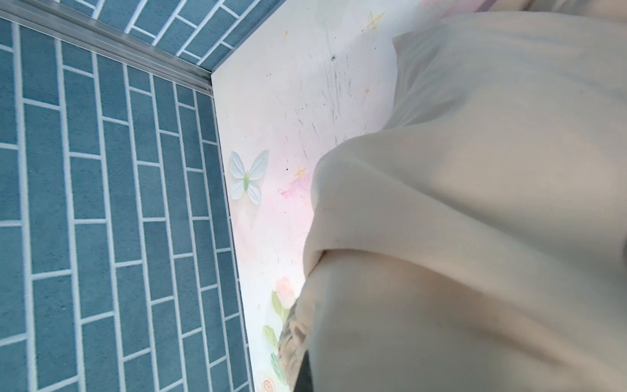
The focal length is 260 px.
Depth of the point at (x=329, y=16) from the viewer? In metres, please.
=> The point at (x=329, y=16) is at a depth of 0.36 m.
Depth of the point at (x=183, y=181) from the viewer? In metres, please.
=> The point at (x=183, y=181) is at a depth of 0.51 m.
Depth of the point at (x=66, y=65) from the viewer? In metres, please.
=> The point at (x=66, y=65) is at a depth of 0.42 m.
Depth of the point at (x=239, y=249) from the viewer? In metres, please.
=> The point at (x=239, y=249) is at a depth of 0.47 m.
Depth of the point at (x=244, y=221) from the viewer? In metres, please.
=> The point at (x=244, y=221) is at a depth of 0.46 m.
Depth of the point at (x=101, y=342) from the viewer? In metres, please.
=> The point at (x=101, y=342) is at a depth of 0.36 m.
